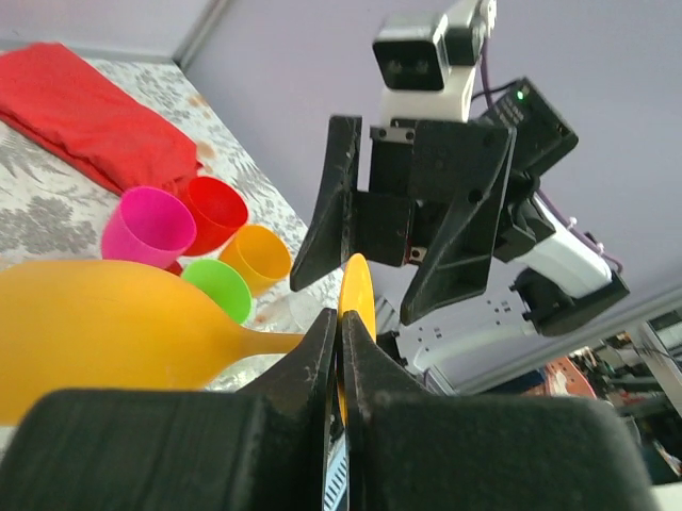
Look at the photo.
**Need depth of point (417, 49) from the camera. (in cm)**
About 24.0 centimeters from the camera.

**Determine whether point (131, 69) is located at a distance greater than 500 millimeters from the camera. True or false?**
true

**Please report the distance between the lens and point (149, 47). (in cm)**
Estimated at 88.5 centimeters.

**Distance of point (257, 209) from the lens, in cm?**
84.5 centimeters.

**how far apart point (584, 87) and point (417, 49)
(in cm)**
~62.3 centimeters

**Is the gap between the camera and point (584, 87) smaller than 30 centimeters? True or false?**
false

